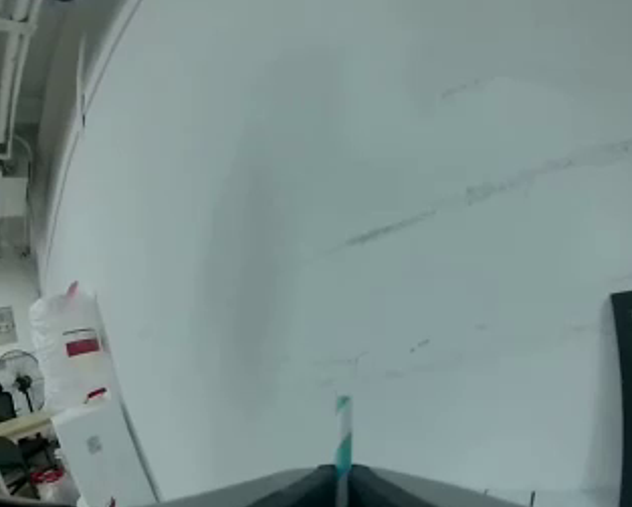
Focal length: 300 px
Query: Looking at this photo, would you say pixel <303, 299> is nearer to the camera than pixel <257, 39>? True or false?
Result: true
Query: What is the distance between the camera and pixel <239, 378>, in mm?
Result: 503mm
Query: Which has the larger depth value, pixel <138, 471> or pixel <602, 287>?
Result: pixel <138, 471>
Query: what is distance between pixel <303, 299> and pixel <320, 312>
Answer in mm.
Result: 30mm
Query: From where this photo was taken, how far away is pixel <320, 312>, in mm?
Result: 385mm
Query: Can you tell how far pixel <142, 83> is from the camera, in mm?
Result: 770mm
Query: dist pixel <257, 39> to pixel <138, 471>, in mm?
Result: 1532mm
